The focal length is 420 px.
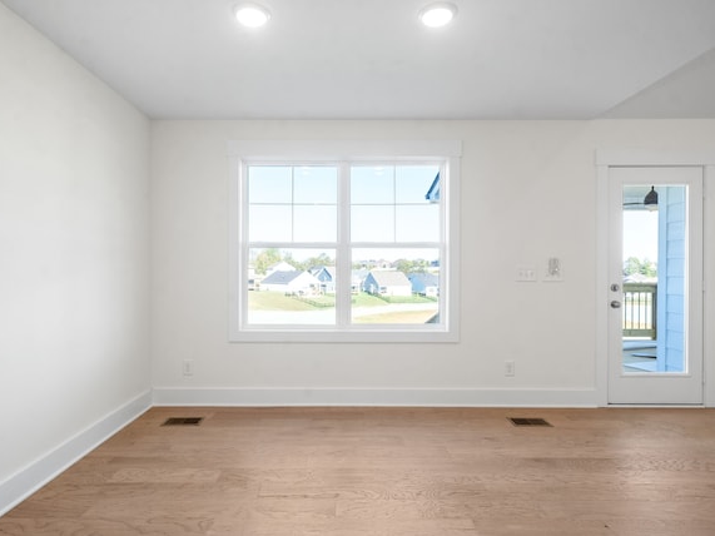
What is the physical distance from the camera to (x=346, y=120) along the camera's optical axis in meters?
3.71

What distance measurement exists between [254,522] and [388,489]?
0.74m

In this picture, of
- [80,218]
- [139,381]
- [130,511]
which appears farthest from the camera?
[139,381]

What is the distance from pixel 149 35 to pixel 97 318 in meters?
1.87

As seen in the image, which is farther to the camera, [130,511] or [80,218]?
[80,218]

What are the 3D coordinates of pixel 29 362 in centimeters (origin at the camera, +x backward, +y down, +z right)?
(-223, 51, -179)

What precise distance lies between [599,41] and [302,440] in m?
3.12

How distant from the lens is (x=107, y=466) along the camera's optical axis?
253cm

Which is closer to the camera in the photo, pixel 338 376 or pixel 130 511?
pixel 130 511

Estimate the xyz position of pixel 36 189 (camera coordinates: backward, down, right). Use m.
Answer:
(-2.29, -0.44, -1.79)

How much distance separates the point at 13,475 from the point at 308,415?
1932 mm

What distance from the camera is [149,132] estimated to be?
3.63 metres

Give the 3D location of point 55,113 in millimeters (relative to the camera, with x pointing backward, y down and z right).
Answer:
(-2444, -920, -1796)

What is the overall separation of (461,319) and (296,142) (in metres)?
2.15

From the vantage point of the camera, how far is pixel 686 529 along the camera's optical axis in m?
2.03

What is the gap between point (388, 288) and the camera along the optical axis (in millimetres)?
3919

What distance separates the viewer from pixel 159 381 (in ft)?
12.1

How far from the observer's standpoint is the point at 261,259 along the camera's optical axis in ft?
12.6

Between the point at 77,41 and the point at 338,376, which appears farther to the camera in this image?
the point at 338,376

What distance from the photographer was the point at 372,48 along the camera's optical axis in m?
2.50

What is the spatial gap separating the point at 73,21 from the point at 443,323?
339 cm

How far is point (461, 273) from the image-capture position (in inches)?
148

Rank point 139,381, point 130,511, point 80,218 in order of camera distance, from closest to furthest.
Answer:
point 130,511 < point 80,218 < point 139,381
